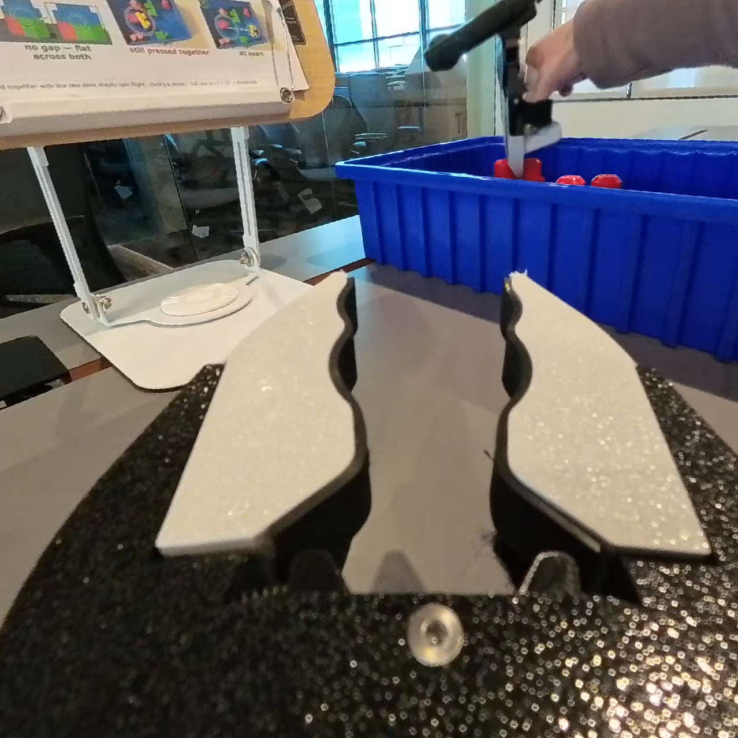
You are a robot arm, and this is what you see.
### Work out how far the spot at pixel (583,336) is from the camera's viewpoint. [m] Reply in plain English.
In camera coordinates, the spot at pixel (583,336) has a depth of 0.096 metres.

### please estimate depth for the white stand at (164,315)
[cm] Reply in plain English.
The camera is separated from the white stand at (164,315) by 40.7 centimetres.

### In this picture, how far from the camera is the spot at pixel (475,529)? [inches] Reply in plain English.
The depth of the spot at pixel (475,529) is 7.8 inches.

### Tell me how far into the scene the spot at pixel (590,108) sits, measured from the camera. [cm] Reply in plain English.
From the viewpoint of this photo, the spot at pixel (590,108) is 348.4 centimetres away.

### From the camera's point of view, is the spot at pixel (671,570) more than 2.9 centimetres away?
yes

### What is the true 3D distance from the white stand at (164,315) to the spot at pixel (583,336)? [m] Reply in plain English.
The white stand at (164,315) and the spot at pixel (583,336) are 0.378 metres apart.

